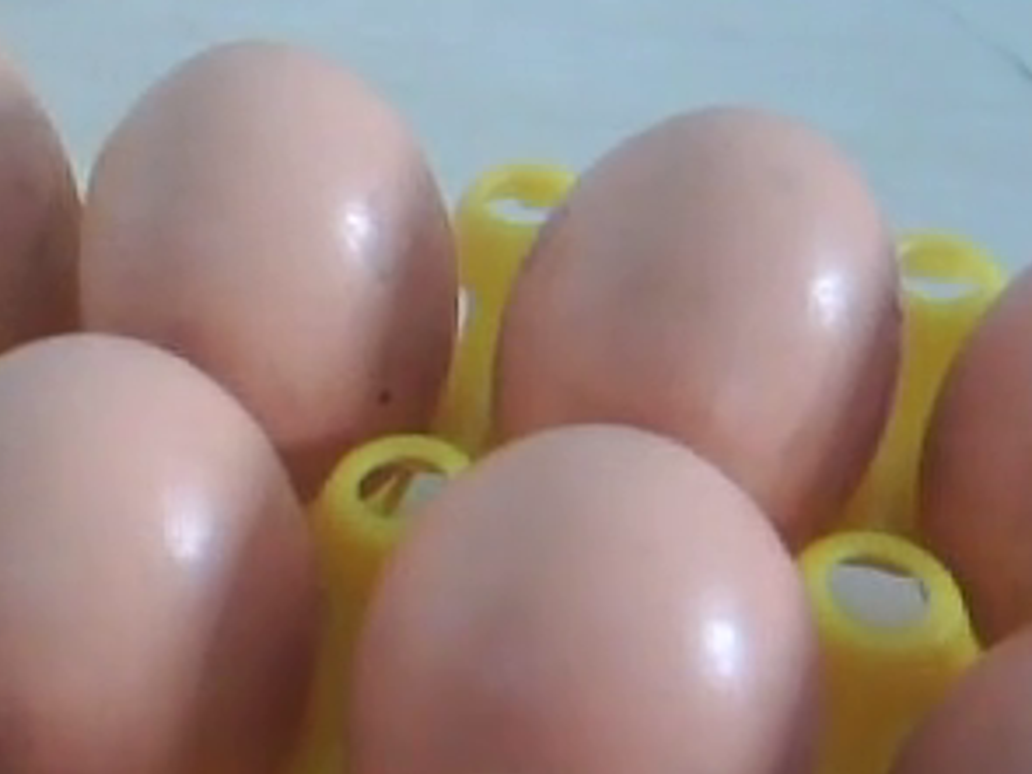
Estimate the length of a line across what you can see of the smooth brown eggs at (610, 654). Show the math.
Actual span ≈ 3.8 cm
Edge pixels: (380, 588), (817, 715)
Span in the image = √((817 - 380)² + (715 - 588)²) = 455 px
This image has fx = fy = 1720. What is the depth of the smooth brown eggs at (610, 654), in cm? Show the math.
Distance = focal length × actual span / span in the image = 1720 × 3.8 / 455 = 14.4 cm
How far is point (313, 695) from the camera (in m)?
0.16
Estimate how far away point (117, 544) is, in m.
0.15
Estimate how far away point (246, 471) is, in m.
0.16
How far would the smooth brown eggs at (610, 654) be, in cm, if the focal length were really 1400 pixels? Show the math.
Distance = focal length × actual span / span in the image = 1400 × 3.8 / 455 = 11.7 cm
